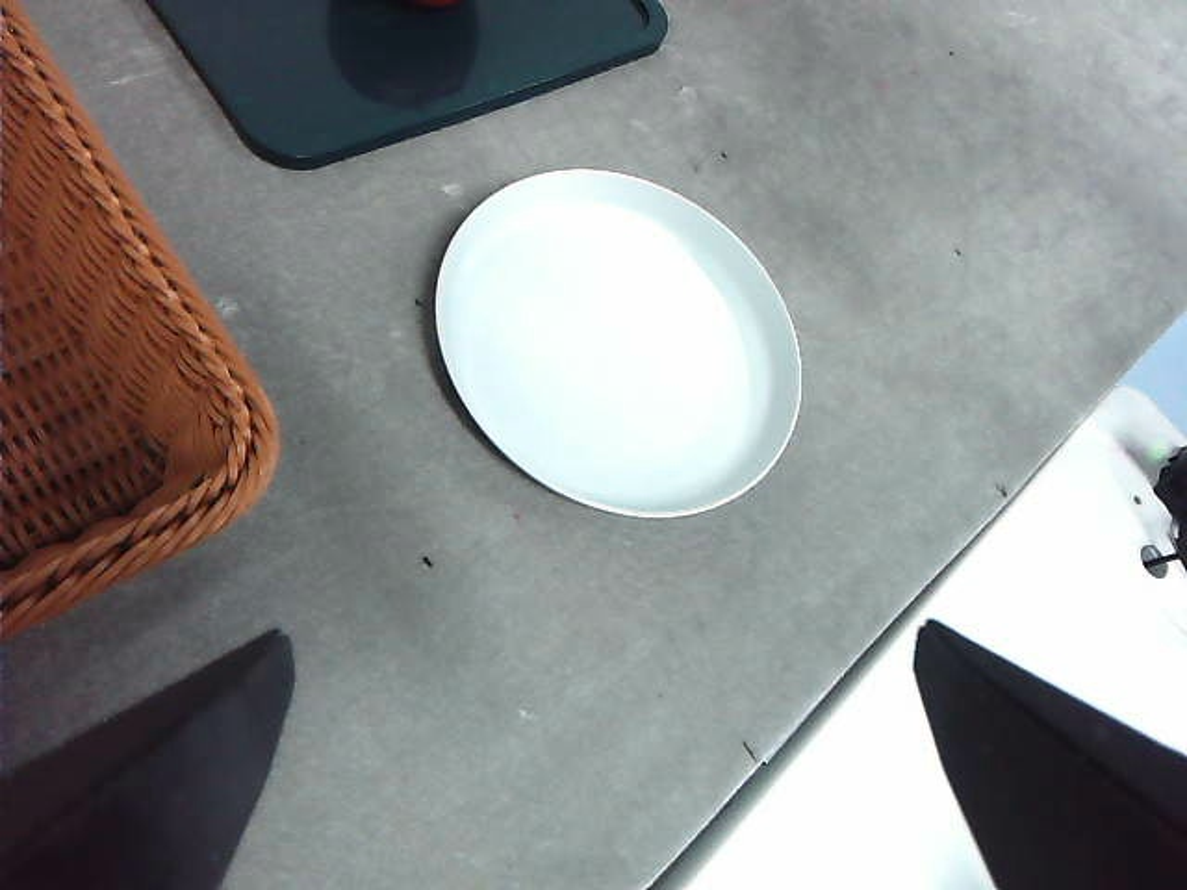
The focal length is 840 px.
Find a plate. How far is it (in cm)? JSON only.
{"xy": [620, 351], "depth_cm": 41.7}
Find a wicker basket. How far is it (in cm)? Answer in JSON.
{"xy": [138, 425], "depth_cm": 31.6}
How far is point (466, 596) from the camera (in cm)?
34.8
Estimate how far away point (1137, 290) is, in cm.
59.6
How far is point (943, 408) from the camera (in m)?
0.48
